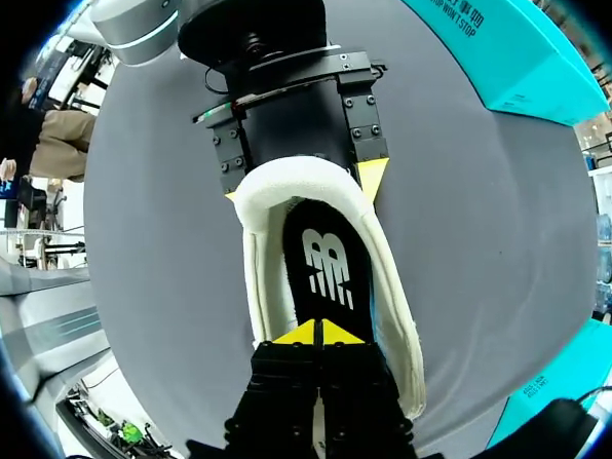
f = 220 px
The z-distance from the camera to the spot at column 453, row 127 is 0.163 m.
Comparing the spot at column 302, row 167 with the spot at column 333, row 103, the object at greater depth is the spot at column 333, row 103.
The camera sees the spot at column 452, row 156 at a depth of 0.164 m.
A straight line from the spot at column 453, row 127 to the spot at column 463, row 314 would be 0.188 m long.
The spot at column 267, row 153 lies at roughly 0.188 m from the camera.
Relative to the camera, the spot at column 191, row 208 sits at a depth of 0.199 m.
